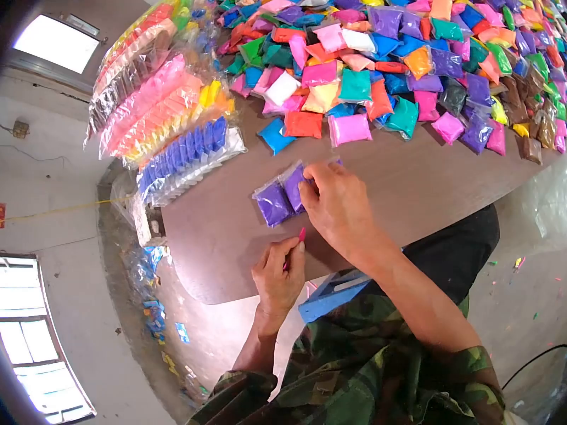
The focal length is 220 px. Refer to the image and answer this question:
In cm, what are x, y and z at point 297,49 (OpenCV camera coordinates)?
(1.7, -28.0, 29.5)

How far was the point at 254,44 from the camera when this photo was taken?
367mm

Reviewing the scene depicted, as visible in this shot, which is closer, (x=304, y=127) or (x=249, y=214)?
(x=304, y=127)

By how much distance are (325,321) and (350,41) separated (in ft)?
1.705

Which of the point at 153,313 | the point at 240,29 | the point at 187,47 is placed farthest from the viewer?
the point at 153,313

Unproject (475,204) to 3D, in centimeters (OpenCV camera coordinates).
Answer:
(31.7, -1.2, 25.6)

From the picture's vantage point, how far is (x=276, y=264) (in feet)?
1.021

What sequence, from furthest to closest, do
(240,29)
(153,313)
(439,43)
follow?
1. (153,313)
2. (240,29)
3. (439,43)

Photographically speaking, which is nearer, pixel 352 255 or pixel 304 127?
pixel 352 255

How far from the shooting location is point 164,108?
314mm

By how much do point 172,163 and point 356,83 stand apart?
35.9 cm

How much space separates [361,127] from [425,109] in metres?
0.121

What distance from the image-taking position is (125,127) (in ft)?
1.052

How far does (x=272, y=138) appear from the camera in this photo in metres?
0.378

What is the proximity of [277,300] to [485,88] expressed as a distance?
0.506m

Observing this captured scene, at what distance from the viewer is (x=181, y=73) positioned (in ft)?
0.900

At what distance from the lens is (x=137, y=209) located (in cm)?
130.4

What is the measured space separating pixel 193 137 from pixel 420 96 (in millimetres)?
412

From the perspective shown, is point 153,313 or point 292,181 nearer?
point 292,181

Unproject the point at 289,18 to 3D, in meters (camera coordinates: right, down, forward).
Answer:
(0.000, -0.401, 0.315)

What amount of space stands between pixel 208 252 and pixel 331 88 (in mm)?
403

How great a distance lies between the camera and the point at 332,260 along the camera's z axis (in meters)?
0.356

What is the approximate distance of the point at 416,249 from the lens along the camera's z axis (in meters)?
0.300
